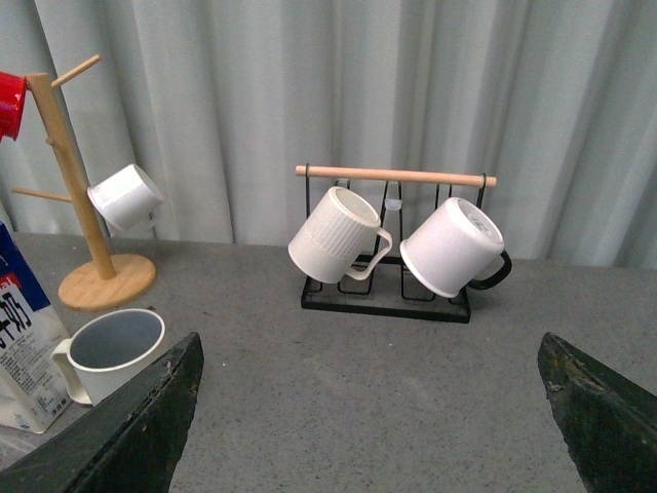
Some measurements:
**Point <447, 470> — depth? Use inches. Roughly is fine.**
Approximately 14 in

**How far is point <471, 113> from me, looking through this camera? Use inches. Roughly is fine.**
Approximately 23 in

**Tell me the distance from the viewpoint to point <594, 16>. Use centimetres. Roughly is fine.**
Approximately 50 cm

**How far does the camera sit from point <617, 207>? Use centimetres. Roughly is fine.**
Approximately 62 cm

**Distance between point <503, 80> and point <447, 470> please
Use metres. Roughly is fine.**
Approximately 0.51 m

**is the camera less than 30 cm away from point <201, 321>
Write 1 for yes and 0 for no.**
0

